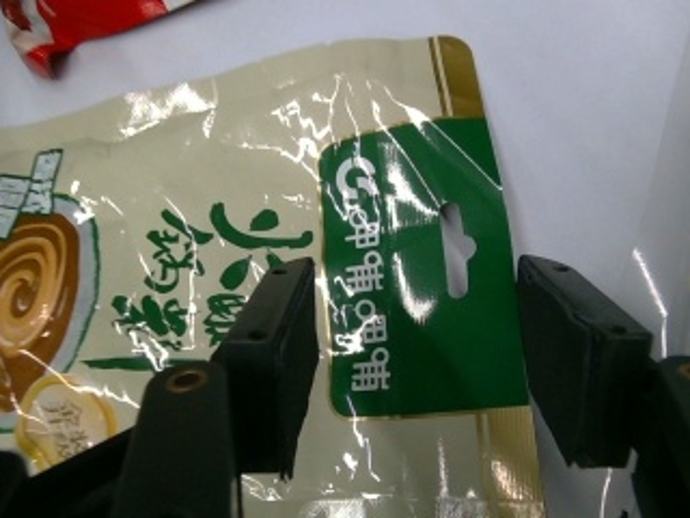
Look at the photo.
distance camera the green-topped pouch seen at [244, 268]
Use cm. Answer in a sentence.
In camera coordinates, the green-topped pouch seen at [244, 268] has a depth of 13.1 centimeters.
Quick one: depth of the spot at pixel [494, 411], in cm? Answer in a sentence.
The range from the camera to the spot at pixel [494, 411] is 9.9 centimeters.
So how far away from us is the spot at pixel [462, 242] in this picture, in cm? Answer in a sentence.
The estimated depth of the spot at pixel [462, 242] from the camera is 11.6 centimeters.
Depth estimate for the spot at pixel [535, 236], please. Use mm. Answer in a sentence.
The depth of the spot at pixel [535, 236] is 115 millimeters.
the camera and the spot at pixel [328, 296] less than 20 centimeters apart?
yep
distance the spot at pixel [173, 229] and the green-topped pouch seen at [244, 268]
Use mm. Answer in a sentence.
The direct distance between the spot at pixel [173, 229] and the green-topped pouch seen at [244, 268] works out to 25 millimeters.
